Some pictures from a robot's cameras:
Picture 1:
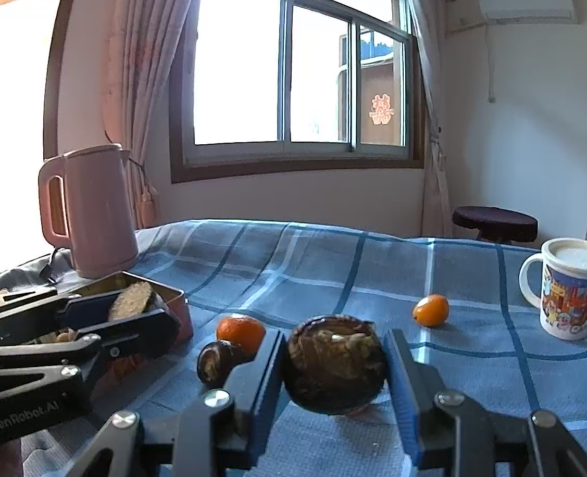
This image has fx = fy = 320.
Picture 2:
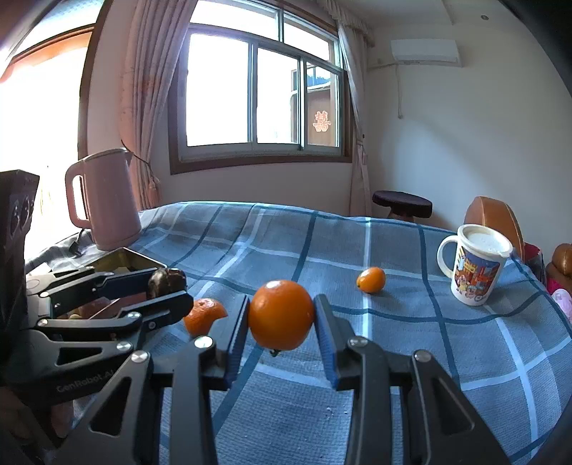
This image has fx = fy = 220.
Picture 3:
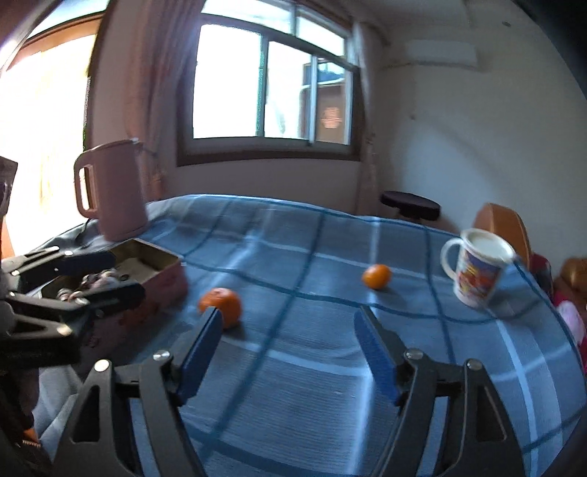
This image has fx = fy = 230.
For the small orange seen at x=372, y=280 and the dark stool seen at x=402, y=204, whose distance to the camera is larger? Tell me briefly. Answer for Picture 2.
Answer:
That would be the dark stool.
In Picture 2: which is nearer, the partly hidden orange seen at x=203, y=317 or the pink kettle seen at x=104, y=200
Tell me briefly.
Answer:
Closer: the partly hidden orange
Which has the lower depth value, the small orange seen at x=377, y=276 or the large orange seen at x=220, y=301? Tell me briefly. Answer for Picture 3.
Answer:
The large orange is nearer.
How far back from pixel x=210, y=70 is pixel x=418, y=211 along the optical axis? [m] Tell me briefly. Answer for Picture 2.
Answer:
Roughly 0.60 metres farther from the camera.
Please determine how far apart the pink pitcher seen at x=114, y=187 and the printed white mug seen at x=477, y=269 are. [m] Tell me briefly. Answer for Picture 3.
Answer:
About 0.68 metres, straight-line.
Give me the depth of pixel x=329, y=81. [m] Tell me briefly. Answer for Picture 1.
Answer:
Roughly 1.79 metres.
